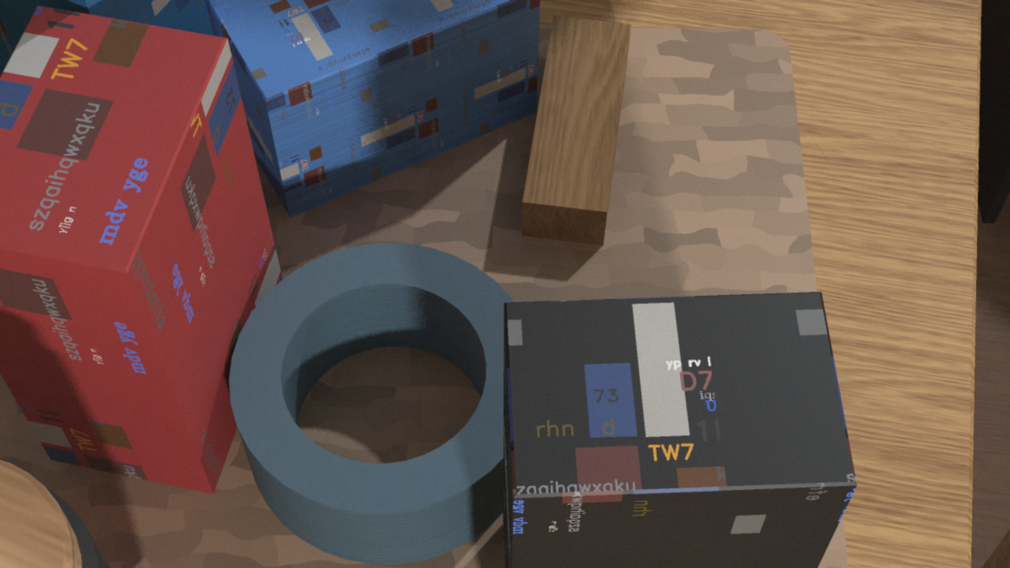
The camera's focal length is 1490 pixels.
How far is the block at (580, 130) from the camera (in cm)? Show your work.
Real size ≈ 3.6 cm
Edge pixels: (535, 124), (617, 135)
Apparent size = sqrt((617 - 535)^2 + (135 - 124)^2) = 83 px
Depth = focal length * real size / apparent size = 1490 * 3.6 / 83 = 64.6 cm
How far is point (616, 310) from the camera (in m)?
0.43
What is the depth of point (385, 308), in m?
0.59
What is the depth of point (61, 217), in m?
0.45
